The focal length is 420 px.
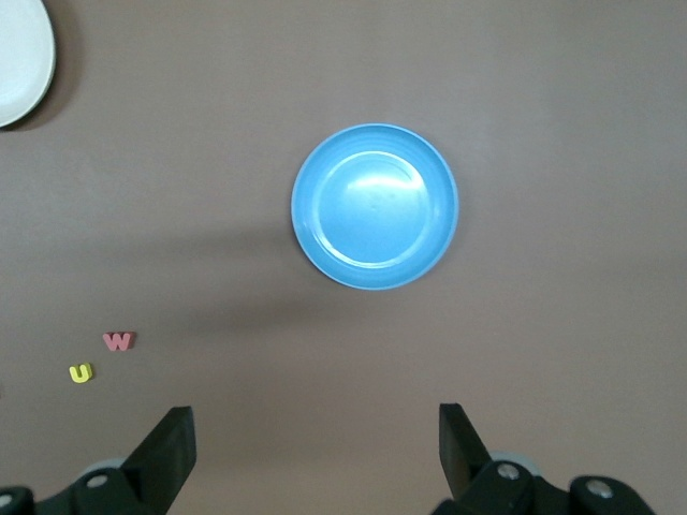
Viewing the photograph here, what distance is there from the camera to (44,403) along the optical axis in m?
0.561

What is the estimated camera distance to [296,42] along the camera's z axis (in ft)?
1.603

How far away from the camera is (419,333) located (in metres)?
0.541

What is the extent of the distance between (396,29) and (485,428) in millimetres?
523

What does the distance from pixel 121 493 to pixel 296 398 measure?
0.477 metres

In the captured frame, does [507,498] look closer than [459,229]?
Yes

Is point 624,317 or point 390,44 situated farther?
point 624,317

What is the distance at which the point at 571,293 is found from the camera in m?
0.532

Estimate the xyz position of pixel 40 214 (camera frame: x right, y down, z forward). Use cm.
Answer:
(-38.8, -5.7, 52.3)

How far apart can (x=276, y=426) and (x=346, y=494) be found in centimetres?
14.0

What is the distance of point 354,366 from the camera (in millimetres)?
549

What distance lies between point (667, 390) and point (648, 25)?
1.510 ft

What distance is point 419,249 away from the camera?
0.513 metres

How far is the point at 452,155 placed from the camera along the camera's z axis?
0.507m

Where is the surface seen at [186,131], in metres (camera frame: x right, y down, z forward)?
(-0.195, -0.156, 0.506)

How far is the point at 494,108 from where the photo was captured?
499 mm

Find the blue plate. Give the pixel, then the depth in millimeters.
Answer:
[375, 206], 510 millimeters

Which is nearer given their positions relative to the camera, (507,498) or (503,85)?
(507,498)
